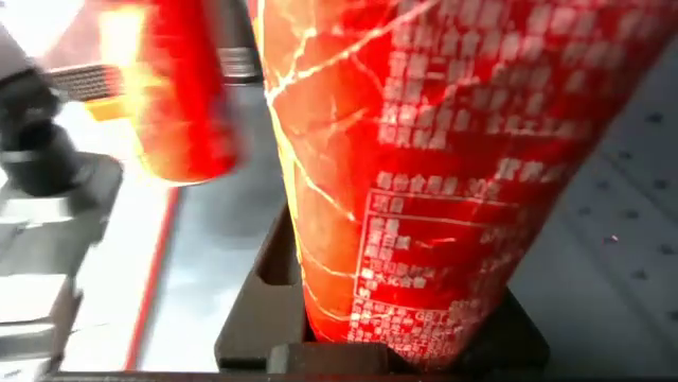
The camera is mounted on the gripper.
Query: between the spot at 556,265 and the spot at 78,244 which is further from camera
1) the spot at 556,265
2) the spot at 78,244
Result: 2
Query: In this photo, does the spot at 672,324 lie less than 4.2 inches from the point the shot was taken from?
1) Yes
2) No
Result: 2
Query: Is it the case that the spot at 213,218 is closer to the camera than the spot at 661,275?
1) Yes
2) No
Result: 2
